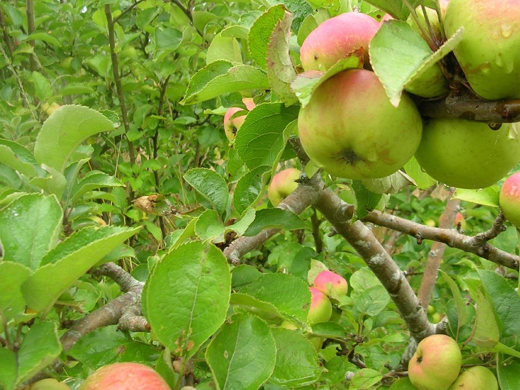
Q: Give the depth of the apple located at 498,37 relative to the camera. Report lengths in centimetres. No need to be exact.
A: Close to 31 centimetres.
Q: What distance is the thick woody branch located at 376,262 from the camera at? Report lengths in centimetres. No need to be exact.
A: Roughly 62 centimetres from the viewpoint.
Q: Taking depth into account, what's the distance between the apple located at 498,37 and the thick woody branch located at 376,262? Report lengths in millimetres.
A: Somewhere around 341 millimetres.
